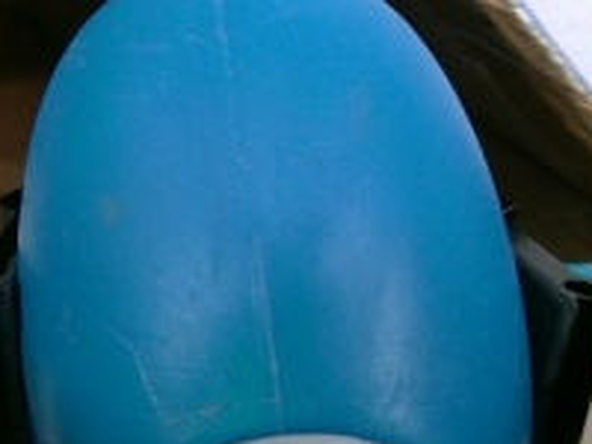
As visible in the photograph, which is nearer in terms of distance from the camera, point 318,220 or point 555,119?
point 318,220

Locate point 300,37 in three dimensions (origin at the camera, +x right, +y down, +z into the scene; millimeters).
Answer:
(0, -23, 82)

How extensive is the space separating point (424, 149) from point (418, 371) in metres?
0.027

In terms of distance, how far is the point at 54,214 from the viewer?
0.248 feet

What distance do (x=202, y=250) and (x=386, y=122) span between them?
28mm

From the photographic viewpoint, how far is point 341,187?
2.96 inches

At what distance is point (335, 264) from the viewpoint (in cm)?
7.2

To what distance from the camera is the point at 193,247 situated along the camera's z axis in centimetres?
7.1

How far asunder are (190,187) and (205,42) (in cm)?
2.0

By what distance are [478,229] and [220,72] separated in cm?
3.7

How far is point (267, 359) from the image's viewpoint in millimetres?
68

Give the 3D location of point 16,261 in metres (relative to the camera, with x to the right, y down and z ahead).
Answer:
(-0.037, 0.005, 0.081)

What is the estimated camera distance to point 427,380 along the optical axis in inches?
2.81

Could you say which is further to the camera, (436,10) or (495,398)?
(436,10)

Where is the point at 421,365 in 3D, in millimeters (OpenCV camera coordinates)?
(13, 15, 72)

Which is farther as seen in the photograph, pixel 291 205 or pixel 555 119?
pixel 555 119

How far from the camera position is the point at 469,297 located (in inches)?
3.06

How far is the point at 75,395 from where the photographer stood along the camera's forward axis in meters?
0.069

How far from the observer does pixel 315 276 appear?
71 millimetres

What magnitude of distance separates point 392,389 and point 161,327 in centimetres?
2.5

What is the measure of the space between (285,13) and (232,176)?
0.081 feet
